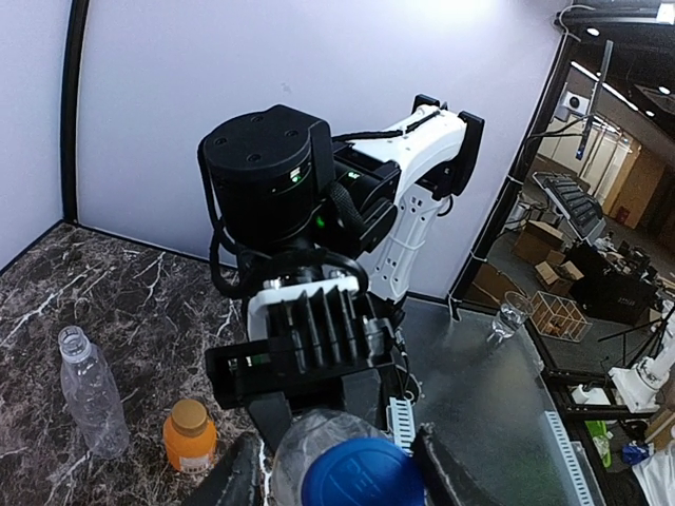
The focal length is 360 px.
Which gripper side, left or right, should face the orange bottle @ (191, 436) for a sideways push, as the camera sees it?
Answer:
left
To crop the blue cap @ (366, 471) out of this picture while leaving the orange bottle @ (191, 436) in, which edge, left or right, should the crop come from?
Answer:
right
